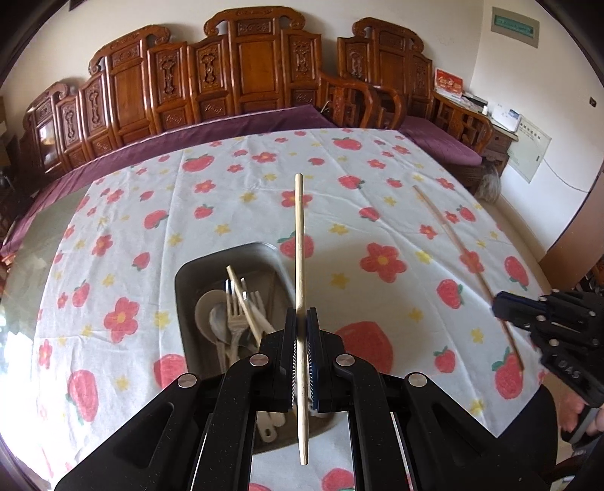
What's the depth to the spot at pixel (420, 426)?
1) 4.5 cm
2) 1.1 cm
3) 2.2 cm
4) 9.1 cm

1)

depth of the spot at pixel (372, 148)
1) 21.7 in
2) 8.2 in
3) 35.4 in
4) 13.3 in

1)

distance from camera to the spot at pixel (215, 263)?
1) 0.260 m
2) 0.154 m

1)

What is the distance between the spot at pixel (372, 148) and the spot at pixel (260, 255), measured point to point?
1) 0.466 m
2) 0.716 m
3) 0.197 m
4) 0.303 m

1)

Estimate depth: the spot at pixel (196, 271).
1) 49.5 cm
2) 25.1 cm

2)

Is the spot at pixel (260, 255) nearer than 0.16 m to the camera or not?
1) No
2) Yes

1)

